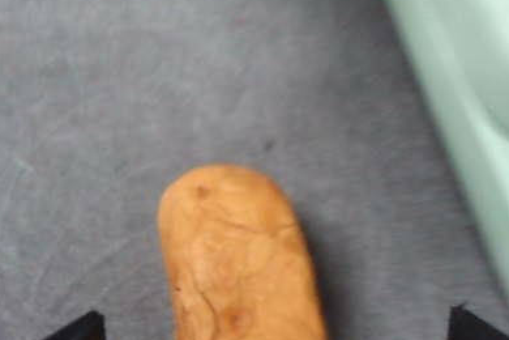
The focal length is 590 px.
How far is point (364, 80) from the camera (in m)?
0.28
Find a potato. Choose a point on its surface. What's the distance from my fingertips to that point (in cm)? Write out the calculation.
Where the fingertips would meet: at (281, 329), depth ≈ 12.3 cm
Potato: at (243, 300), depth ≈ 18.2 cm
Ahead = object depth - fingertip depth = 18.2 - 12.3 = 5.9 cm
Right of the fingertips ≈ -1.1 cm
Down from the fingertips ≈ 0.5 cm
Straight-line distance = sqrt(ahead^2 + right^2 + down^2) = sqrt(5.9^2 + (-1.1)^2 + 0.5^2) = 6.0 cm
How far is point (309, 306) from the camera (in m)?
0.18
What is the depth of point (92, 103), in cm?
25.9
